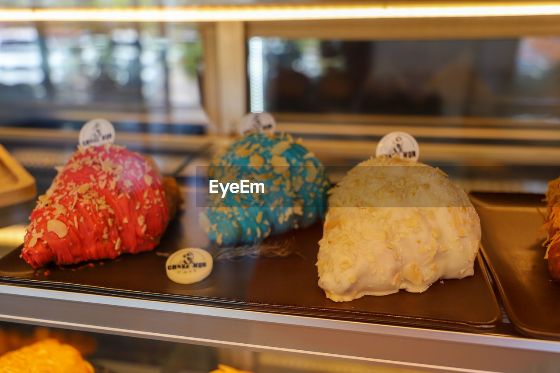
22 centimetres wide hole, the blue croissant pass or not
Yes.
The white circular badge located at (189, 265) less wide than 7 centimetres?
Yes.
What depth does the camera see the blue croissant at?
Roughly 44.4 centimetres.
